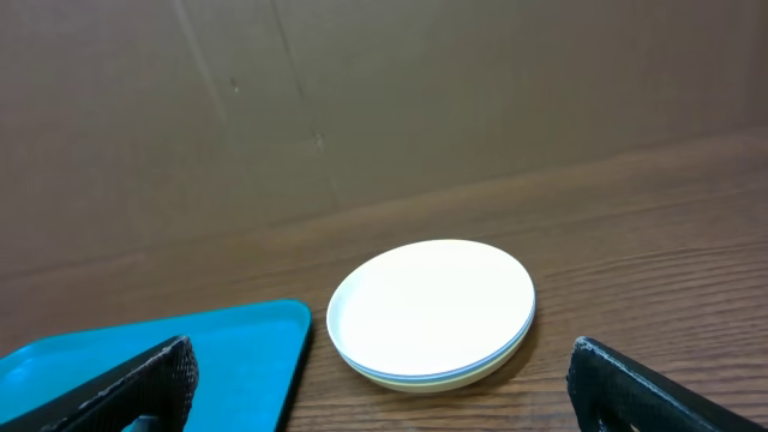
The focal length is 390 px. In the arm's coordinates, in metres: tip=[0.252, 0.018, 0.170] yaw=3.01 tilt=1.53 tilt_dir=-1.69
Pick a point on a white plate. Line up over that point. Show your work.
White plate: pixel (430, 306)
Going straight down, the gripper lands: below the image
Offset right in the image ≈ 0.000 m
Offset up in the image ≈ 0.221 m
Image right, in the arm's axes = (cos(yaw), sin(yaw)) = (cos(3.01), sin(3.01)) = (-0.991, 0.131)
Image up, in the arm's axes = (-sin(yaw), cos(yaw)) = (-0.131, -0.991)
Move = offset right × image right + offset up × image up = 0.000 × (-0.991, 0.131) + 0.221 × (-0.131, -0.991) = (-0.029, -0.219) m
Target = tip + move = (0.252, 0.018) + (-0.029, -0.219) = (0.223, -0.201) m
Distance to move = √((-0.029)² + (-0.219)²) = 0.221 m
Already lined up (within 0.02 m)? 0.221 ≥ 0.02, so no
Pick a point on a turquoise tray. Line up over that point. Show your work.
Turquoise tray: pixel (249, 340)
Going straight down, the gripper lands: below the image
Offset right in the image ≈ -0.191 m
Offset up in the image ≈ 0.229 m
Image right, in the arm's axes = (cos(yaw), sin(yaw)) = (cos(3.01), sin(3.01)) = (-0.991, 0.131)
Image up, in the arm's axes = (-sin(yaw), cos(yaw)) = (-0.131, -0.991)
Move = offset right × image right + offset up × image up = -0.191 × (-0.991, 0.131) + 0.229 × (-0.131, -0.991) = (0.159, -0.252) m
Target = tip + move = (0.252, 0.018) + (0.159, -0.252) = (0.411, -0.234) m
Distance to move = √(0.159² + (-0.252)²) = 0.298 m
Already lined up (within 0.02 m)? 0.298 ≥ 0.02, so no
